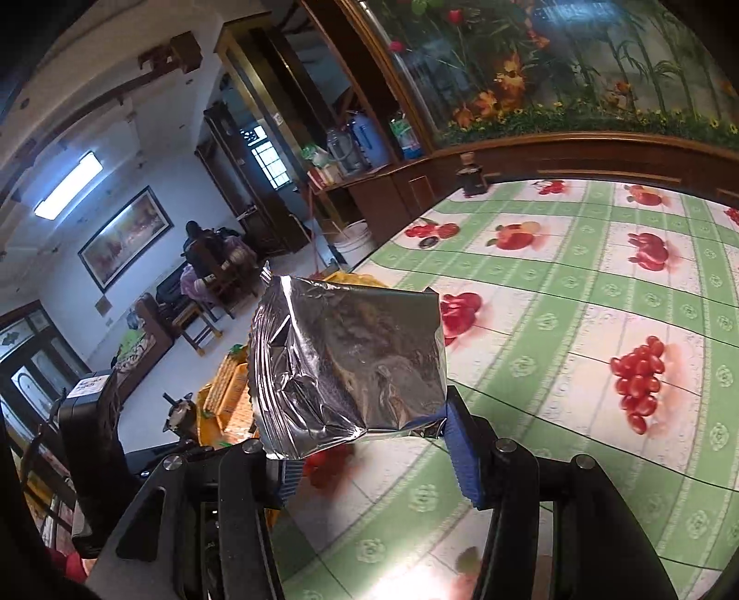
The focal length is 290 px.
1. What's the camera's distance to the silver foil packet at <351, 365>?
95 millimeters
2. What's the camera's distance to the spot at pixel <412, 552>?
145 millimeters
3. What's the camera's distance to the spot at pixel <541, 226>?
361 millimeters
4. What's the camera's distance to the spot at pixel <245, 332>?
2514 millimeters
